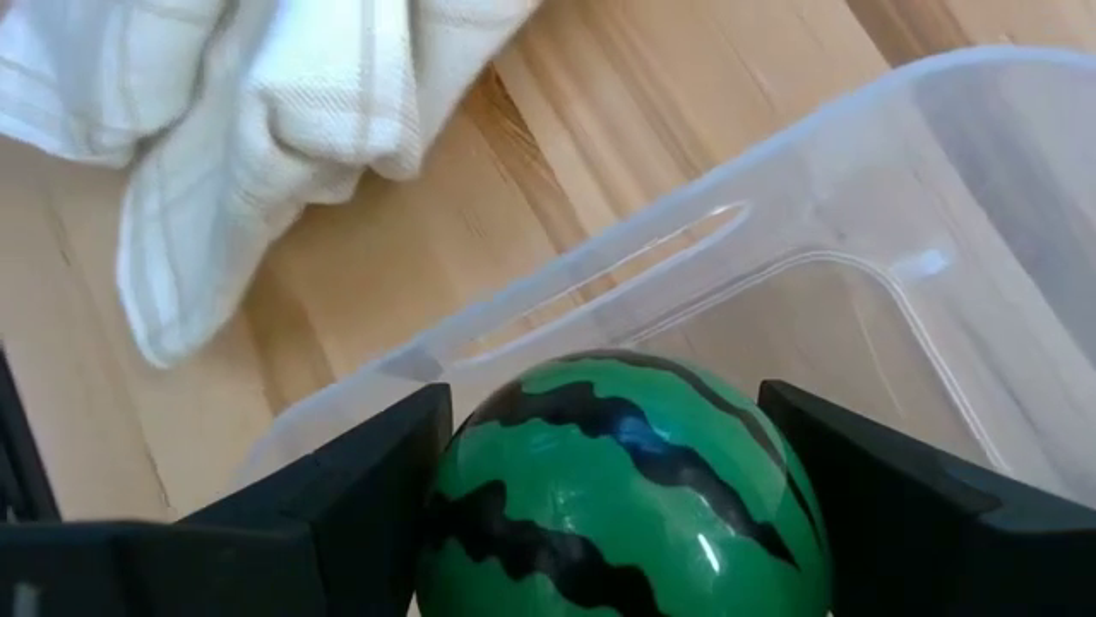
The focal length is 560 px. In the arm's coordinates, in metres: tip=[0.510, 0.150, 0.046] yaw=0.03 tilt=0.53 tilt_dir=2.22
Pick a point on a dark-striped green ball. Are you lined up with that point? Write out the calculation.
Dark-striped green ball: at (622, 504)
Spot straight below the gripper: (612, 406)
Gap right in the image ≈ 0.011 m
Gap up in the image ≈ -0.007 m
Image right, in the arm's axes = (cos(yaw), sin(yaw)) = (cos(0.03), sin(0.03)) = (1.000, 0.030)
Image up, in the arm's axes = (-sin(yaw), cos(yaw)) = (-0.030, 1.000)
Move = gap right · image right + gap up · image up = 0.011 · (1.000, 0.030) + (-0.007) · (-0.030, 1.000) = (0.011, -0.007) m
Goal = tip + move = (0.510, 0.150) + (0.011, -0.007) = (0.521, 0.143) m
Length of the move = √(0.011² + (-0.007)²) = 0.013 m
Lined up (within 0.02 m)? 0.013 < 0.02, so yes
